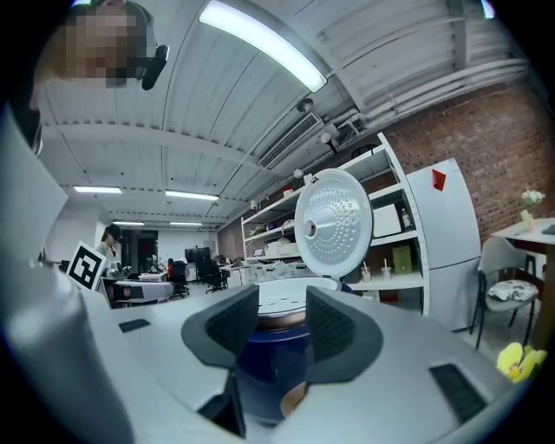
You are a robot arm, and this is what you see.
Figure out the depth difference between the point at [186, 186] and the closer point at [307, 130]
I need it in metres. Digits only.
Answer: 1.19
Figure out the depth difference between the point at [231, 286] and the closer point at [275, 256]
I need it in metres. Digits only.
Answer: 1.05
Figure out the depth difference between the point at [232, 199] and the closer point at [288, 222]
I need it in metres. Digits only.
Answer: 2.03
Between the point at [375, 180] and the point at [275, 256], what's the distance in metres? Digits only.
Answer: 1.85
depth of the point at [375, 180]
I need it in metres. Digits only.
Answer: 1.52
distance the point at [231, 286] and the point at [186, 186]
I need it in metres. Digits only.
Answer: 2.77
